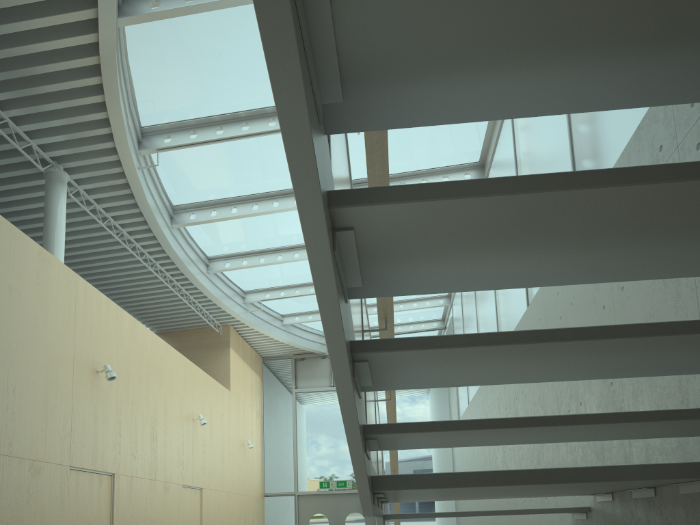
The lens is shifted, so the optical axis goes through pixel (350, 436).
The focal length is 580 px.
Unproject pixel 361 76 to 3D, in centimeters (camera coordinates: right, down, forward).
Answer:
(2, -63, 102)

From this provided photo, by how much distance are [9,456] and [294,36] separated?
16.7 ft

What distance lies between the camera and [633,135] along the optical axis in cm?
323

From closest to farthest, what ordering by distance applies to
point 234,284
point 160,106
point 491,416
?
point 160,106 → point 491,416 → point 234,284

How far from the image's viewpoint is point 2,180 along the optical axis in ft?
21.3

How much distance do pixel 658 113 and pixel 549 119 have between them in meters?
2.27

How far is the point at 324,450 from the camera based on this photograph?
14576mm

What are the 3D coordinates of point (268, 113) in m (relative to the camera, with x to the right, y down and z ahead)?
(-0.91, -3.61, 6.51)

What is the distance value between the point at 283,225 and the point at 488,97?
8571 millimetres

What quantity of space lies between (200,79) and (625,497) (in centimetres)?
565

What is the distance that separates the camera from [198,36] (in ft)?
17.7

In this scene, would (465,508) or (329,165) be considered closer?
(329,165)

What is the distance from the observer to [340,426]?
48.0ft

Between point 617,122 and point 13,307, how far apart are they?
492 cm

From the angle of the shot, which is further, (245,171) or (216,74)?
(245,171)

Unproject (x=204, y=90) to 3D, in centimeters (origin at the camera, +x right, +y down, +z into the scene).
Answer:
(-152, -361, 607)

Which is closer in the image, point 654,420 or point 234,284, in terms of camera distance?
point 654,420

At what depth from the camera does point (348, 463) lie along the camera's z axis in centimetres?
1448

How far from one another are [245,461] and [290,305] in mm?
3557

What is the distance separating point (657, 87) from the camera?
1.07 m

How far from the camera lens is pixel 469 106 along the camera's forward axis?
110 cm

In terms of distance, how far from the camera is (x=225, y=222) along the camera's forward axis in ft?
29.0

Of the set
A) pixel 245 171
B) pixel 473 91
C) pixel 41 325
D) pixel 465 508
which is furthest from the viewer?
pixel 465 508
